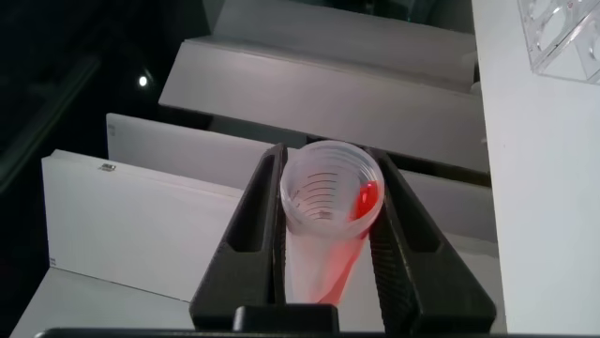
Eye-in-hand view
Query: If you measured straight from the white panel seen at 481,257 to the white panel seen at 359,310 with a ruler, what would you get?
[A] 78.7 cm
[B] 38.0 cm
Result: [B] 38.0 cm
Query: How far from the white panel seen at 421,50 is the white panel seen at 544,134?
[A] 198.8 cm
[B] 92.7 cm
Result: [A] 198.8 cm
